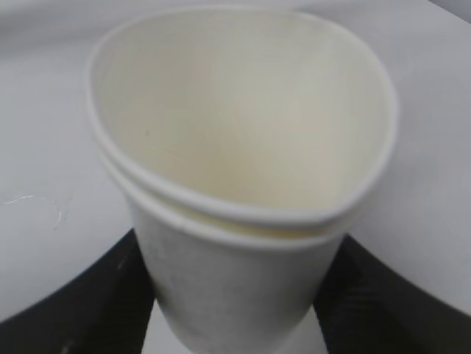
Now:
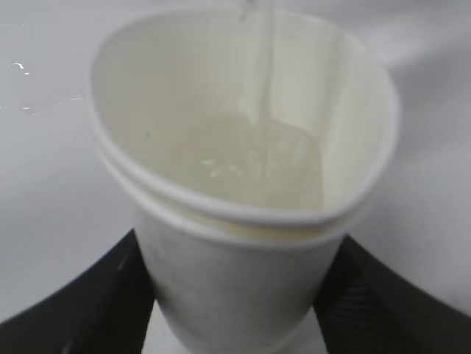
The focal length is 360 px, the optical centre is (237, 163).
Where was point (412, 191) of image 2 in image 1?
hidden
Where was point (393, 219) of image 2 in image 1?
hidden
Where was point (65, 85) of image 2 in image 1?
[16, 183]
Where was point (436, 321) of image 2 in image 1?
on the gripper
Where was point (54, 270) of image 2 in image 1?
out of view
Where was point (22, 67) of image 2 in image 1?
out of view
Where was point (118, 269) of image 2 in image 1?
on the gripper
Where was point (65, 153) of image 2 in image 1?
[15, 252]
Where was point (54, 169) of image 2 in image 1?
[3, 269]
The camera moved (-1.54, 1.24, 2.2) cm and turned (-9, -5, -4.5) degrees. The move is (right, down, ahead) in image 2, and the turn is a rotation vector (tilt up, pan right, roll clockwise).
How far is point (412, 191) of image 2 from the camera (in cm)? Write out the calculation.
Same point in image 1: hidden, so can't triangulate
Depth ≈ 16.0 cm
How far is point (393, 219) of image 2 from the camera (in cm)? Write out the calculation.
Same point in image 1: hidden, so can't triangulate
Depth ≈ 15.3 cm
